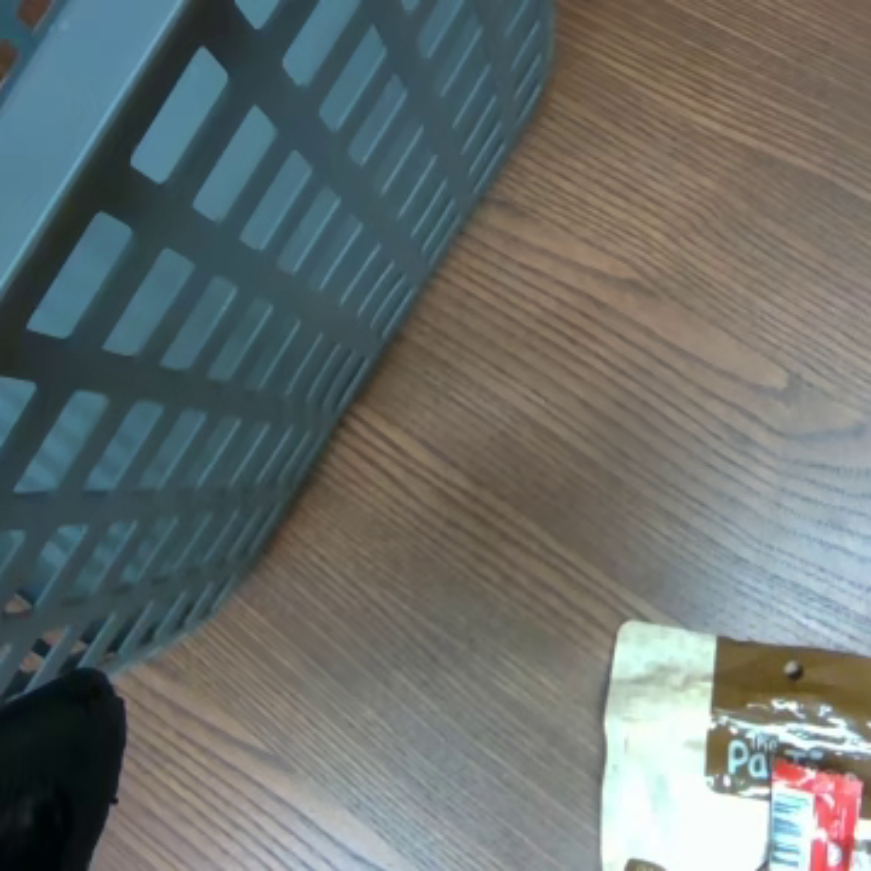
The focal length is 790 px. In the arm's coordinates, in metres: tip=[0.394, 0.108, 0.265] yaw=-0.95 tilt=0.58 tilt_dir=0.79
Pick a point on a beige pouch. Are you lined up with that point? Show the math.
Beige pouch: pixel (722, 702)
Going straight down, the gripper lands at: (591, 574)
Error right in the picture ≈ 0.057 m
Error up in the picture ≈ -0.053 m
Picture right, in the arm's axes = (cos(yaw), sin(yaw)) = (cos(-0.95), sin(-0.95)) = (0.582, -0.813)
Picture up, in the arm's axes = (-sin(yaw), cos(yaw)) = (0.813, 0.582)
Move = error right × picture right + error up × picture up = 0.057 × (0.582, -0.813) + (-0.053) × (0.813, 0.582) = (-0.010, -0.077) m
Goal = tip + move = (0.394, 0.108) + (-0.010, -0.077) = (0.384, 0.031) m
Length of the move = √((-0.010)² + (-0.077)²) = 0.078 m
Lined up (within 0.02 m)? 0.078 ≥ 0.02, so no
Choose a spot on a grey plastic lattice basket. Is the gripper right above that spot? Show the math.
Grey plastic lattice basket: pixel (114, 204)
Going straight down, the gripper lands at: (591, 574)
Error right in the picture ≈ -0.080 m
Error up in the picture ≈ 0.081 m
Picture right, in the arm's axes = (cos(yaw), sin(yaw)) = (cos(-0.95), sin(-0.95)) = (0.582, -0.813)
Picture up, in the arm's axes = (-sin(yaw), cos(yaw)) = (0.813, 0.582)
Move = error right × picture right + error up × picture up = -0.080 × (0.582, -0.813) + 0.081 × (0.813, 0.582) = (0.019, 0.112) m
Goal = tip + move = (0.394, 0.108) + (0.019, 0.112) = (0.413, 0.220) m
Length of the move = √(0.019² + 0.112²) = 0.114 m
Lined up (within 0.02 m)? 0.114 ≥ 0.02, so no
